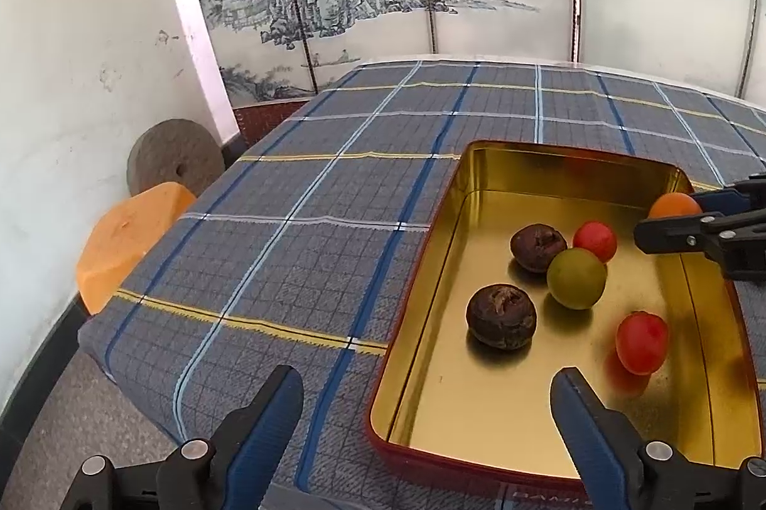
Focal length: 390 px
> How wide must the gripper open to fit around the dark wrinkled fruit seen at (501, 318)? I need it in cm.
roughly 3.9 cm
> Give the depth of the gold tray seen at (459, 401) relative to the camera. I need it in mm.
The gold tray seen at (459, 401) sits about 194 mm away.
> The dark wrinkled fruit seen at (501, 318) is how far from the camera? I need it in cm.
About 19.8 cm.
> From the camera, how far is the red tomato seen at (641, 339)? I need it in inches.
Roughly 7.0 in.
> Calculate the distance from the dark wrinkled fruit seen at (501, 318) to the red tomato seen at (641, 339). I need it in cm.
That's roughly 7.6 cm.
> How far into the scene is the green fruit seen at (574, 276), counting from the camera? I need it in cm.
Maybe 20.8 cm.
